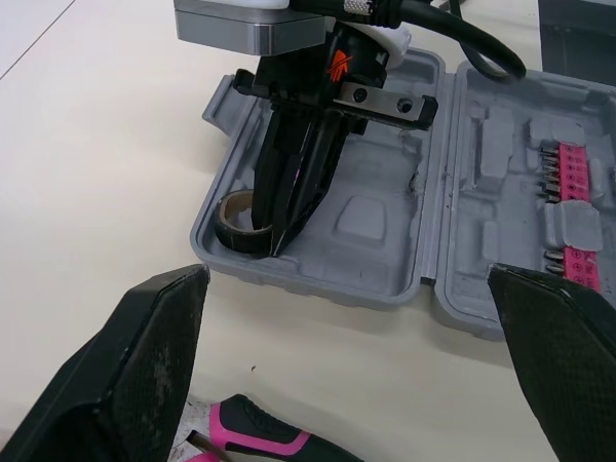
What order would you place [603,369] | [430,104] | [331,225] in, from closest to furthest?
[603,369]
[430,104]
[331,225]

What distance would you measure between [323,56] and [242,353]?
13.5 centimetres

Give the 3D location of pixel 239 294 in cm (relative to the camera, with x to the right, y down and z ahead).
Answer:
(-3.4, 3.2, 20.5)

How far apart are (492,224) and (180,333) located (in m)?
0.193

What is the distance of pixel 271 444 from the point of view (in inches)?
6.34

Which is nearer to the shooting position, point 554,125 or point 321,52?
point 321,52

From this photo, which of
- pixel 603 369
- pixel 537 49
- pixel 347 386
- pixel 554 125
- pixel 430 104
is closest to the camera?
pixel 603 369

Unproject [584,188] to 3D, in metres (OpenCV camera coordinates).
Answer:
(0.161, -0.025, 0.230)

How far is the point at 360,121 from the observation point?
20.2 cm

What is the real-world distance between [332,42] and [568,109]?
206mm

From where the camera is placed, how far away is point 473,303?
0.617ft

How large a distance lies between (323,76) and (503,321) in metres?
0.115

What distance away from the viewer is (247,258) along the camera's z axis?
0.203 m

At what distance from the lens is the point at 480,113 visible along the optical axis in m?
0.265

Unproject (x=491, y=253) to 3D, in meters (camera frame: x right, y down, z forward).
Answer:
(0.099, 0.012, 0.214)

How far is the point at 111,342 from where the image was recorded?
2.45 inches

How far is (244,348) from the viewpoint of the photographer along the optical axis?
0.191m

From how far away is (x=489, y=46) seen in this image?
4.83 inches

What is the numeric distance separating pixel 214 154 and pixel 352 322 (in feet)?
0.436

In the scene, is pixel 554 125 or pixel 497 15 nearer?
pixel 554 125

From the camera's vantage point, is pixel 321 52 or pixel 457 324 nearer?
pixel 321 52

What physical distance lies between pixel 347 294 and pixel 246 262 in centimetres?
5.2

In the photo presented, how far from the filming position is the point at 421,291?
0.688 ft
